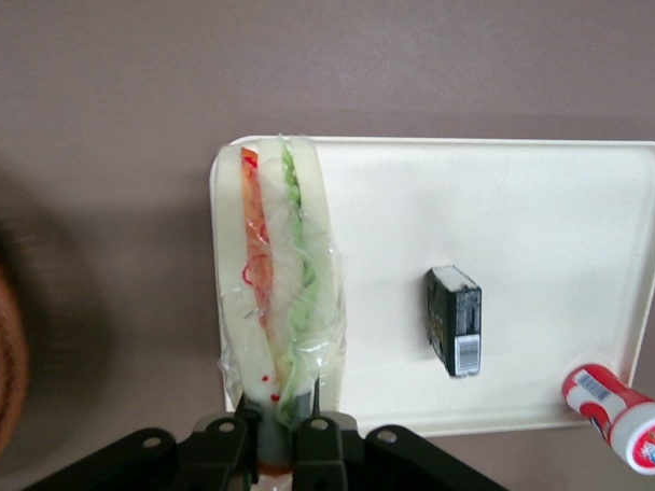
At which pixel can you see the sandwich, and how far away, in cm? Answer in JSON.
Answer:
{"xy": [278, 283], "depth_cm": 14.0}

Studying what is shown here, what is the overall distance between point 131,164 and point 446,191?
24.3 cm

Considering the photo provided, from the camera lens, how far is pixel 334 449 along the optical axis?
10.4 cm

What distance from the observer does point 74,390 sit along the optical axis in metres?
0.35

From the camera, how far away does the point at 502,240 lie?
35.4 cm

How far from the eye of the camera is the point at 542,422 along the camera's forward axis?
0.41 metres

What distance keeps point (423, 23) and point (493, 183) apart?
0.441 ft

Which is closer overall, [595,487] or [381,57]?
[381,57]

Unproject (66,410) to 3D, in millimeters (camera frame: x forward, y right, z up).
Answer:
(354, -223, -141)

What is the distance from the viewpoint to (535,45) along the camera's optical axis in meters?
0.32

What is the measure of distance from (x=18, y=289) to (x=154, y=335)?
0.11 metres

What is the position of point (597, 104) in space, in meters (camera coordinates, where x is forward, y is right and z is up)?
(0.333, 0.217, 0.113)

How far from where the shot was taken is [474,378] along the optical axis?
1.270 feet

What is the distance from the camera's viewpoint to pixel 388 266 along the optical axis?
0.35m

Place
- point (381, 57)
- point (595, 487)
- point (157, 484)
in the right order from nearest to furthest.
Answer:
point (157, 484) < point (381, 57) < point (595, 487)

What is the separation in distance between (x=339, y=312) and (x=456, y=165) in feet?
0.76

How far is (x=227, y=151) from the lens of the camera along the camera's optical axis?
0.16 m

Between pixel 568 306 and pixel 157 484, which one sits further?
pixel 568 306
